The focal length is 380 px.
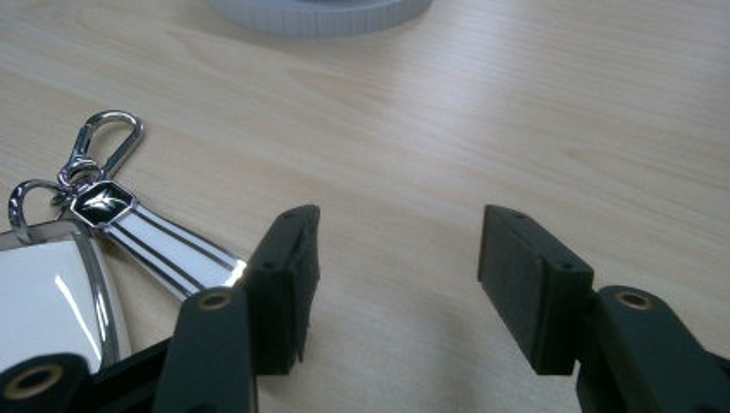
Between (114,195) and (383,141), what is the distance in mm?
108

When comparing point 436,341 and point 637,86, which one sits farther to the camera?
point 637,86

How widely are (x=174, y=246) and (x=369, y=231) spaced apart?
67 millimetres

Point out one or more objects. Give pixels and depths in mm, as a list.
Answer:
- striped strap (167, 245): 122 mm

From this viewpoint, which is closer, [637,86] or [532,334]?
[532,334]

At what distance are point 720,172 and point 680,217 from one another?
0.131 feet

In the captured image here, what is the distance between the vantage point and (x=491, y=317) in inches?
4.78

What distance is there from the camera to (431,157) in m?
0.167

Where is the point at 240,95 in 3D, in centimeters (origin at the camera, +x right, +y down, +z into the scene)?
(-6.3, -5.7, 19.1)

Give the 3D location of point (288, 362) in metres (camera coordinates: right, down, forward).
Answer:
(-0.015, 0.030, 0.072)

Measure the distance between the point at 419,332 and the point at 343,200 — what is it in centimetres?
5.9

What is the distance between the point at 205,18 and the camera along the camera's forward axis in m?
0.240

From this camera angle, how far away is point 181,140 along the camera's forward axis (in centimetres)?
16.9

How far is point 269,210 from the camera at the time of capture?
0.146 meters

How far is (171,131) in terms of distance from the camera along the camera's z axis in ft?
0.567

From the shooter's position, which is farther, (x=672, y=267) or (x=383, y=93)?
(x=383, y=93)

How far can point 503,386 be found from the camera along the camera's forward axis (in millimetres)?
109

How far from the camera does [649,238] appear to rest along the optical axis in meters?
0.142
